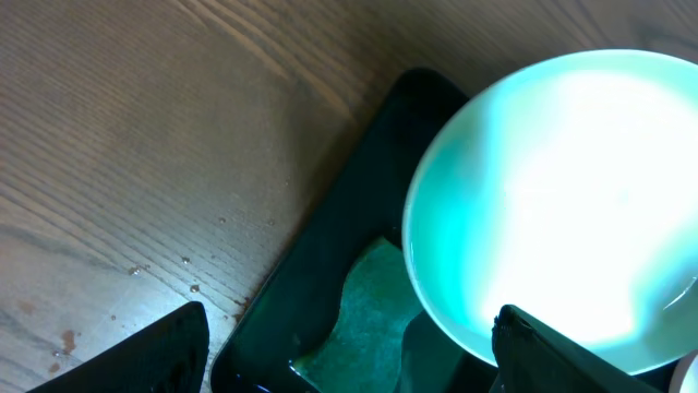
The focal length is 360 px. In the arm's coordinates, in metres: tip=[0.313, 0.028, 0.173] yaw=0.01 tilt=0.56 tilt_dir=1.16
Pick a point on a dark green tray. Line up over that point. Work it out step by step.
Dark green tray: at (317, 295)
Going straight down, the gripper lands at: (291, 252)
Offset right in the picture ≈ 0.020 m
Offset up in the picture ≈ -0.033 m
Picture right, in the arm's axes = (cos(yaw), sin(yaw)) = (cos(0.01), sin(0.01)) = (1.000, 0.010)
Picture up, in the arm's axes = (-sin(yaw), cos(yaw)) = (-0.010, 1.000)
Move = offset right × picture right + offset up × picture up = 0.020 × (1.000, 0.010) + (-0.033) × (-0.010, 1.000) = (0.020, -0.033) m
New position = tip + move = (0.313, 0.028) + (0.020, -0.033) = (0.333, -0.005) m
Distance to move = √(0.020² + (-0.033)²) = 0.039 m
Lined up to begin with (within 0.02 m)? 0.039 ≥ 0.02, so no
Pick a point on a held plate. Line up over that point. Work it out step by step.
Held plate: at (567, 197)
Going straight down, the gripper lands at: (291, 252)
Offset right in the picture ≈ 0.144 m
Offset up in the picture ≈ 0.040 m
Picture right, in the arm's axes = (cos(yaw), sin(yaw)) = (cos(0.01), sin(0.01)) = (1.000, 0.010)
Picture up, in the arm's axes = (-sin(yaw), cos(yaw)) = (-0.010, 1.000)
Move = offset right × picture right + offset up × picture up = 0.144 × (1.000, 0.010) + 0.040 × (-0.010, 1.000) = (0.144, 0.041) m
New position = tip + move = (0.313, 0.028) + (0.144, 0.041) = (0.457, 0.069) m
Distance to move = √(0.144² + 0.041²) = 0.150 m
Lined up to begin with (within 0.02 m)? 0.150 ≥ 0.02, so no
